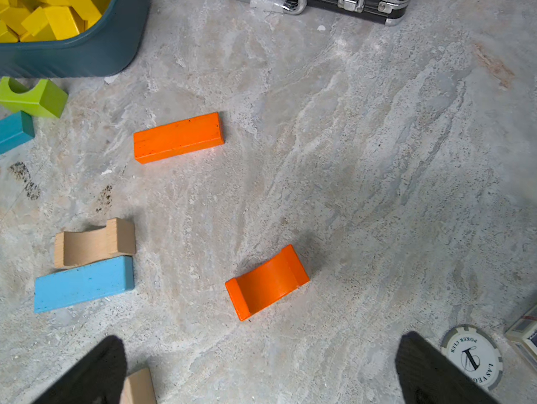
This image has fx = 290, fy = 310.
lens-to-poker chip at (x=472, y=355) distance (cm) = 23.1
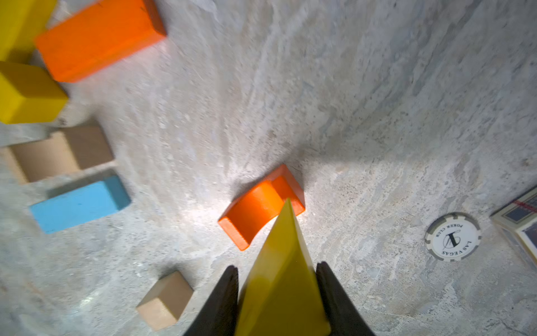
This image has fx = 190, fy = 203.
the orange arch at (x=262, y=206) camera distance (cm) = 14.5
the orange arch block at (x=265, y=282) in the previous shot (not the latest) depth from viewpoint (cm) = 24.4
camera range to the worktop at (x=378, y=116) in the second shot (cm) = 13.8
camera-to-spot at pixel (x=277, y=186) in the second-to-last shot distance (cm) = 27.5
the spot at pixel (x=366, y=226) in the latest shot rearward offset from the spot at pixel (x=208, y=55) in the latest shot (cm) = 2.2
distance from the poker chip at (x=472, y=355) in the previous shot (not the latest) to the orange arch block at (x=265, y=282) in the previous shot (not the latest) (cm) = 16.1
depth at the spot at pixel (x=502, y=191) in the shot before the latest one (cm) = 26.3
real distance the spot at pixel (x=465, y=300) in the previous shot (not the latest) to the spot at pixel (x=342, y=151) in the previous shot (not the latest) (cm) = 15.0
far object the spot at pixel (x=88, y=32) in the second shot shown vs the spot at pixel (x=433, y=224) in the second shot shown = spot at pixel (x=433, y=224) in the second shot shown
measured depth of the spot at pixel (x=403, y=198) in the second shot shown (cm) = 15.1
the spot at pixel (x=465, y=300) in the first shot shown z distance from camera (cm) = 24.3
